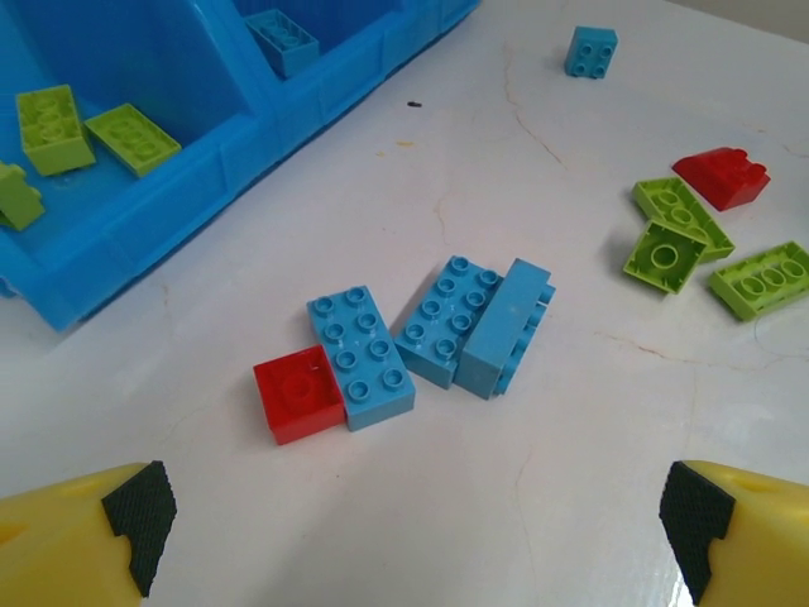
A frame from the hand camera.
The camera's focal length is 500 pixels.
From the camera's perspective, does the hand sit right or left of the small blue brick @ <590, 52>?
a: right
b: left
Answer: b
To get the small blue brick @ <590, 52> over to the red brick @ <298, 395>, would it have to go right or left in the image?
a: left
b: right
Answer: a
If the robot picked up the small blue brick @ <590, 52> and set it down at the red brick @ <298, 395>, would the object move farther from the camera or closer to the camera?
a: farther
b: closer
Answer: b
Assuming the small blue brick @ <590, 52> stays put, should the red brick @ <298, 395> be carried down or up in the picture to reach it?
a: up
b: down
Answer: a
